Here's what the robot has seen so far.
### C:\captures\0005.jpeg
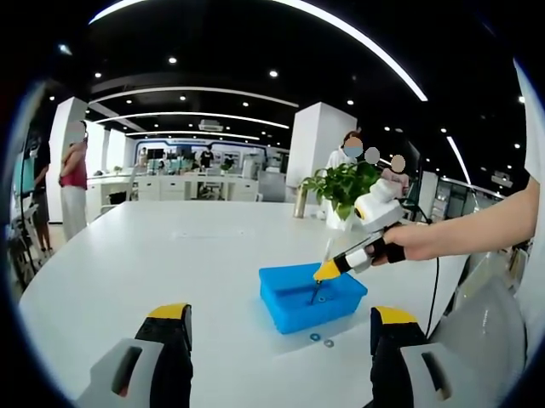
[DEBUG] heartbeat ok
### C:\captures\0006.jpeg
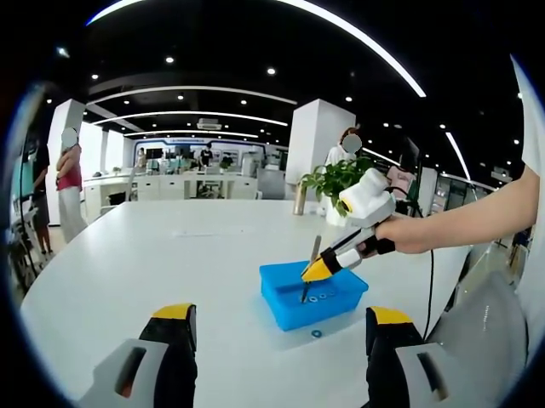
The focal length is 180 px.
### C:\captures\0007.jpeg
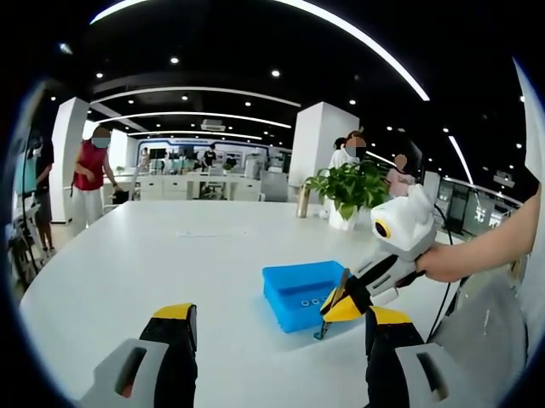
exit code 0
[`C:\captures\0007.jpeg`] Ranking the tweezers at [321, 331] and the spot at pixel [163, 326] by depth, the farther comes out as the tweezers at [321, 331].
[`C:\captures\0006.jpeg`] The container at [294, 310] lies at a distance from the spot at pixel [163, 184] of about 2.58 m.
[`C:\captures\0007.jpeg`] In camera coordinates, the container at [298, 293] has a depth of 0.33 m.
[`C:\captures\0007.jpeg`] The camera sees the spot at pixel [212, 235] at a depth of 0.56 m.
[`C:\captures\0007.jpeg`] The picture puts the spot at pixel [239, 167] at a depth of 4.71 m.
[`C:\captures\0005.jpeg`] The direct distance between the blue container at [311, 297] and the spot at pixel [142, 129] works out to 6.47 m.
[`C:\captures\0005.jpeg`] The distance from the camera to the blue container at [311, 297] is 0.32 m.
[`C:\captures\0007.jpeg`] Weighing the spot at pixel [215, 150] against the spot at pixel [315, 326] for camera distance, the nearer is the spot at pixel [315, 326].
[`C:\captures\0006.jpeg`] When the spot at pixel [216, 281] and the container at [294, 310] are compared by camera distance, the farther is the spot at pixel [216, 281].
